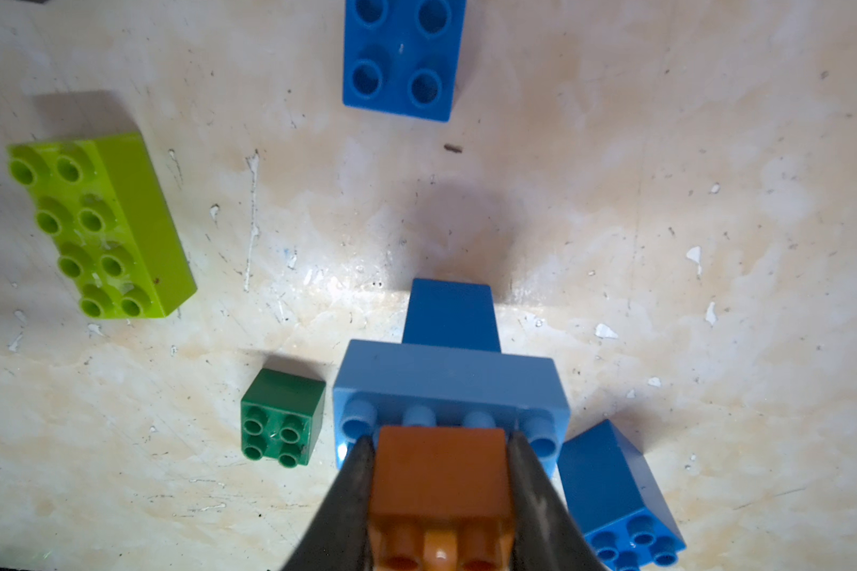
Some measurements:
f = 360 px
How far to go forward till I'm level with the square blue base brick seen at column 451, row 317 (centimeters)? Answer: 4.4 centimeters
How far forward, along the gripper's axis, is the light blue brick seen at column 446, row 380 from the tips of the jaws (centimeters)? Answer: 1.3 centimeters
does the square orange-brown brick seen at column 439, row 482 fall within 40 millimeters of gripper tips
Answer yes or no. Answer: yes
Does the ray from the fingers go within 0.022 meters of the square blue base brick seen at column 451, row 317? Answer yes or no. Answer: yes
